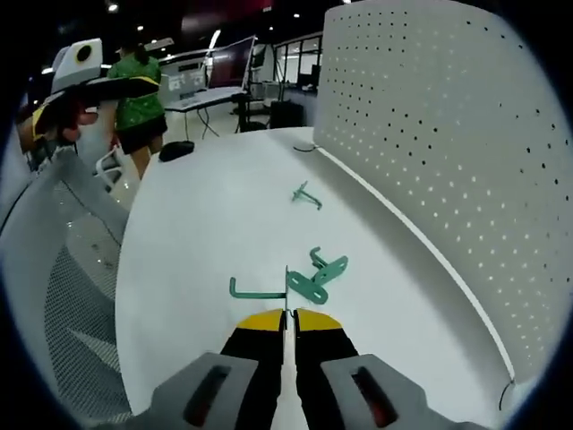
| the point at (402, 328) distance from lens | 14.7cm |
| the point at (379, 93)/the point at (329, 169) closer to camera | The point at (379, 93) |
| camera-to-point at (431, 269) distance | 20.0cm |
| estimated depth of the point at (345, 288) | 18.4cm |
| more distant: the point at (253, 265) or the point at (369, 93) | The point at (369, 93) |
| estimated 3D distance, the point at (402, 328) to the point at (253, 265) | 17.5cm |
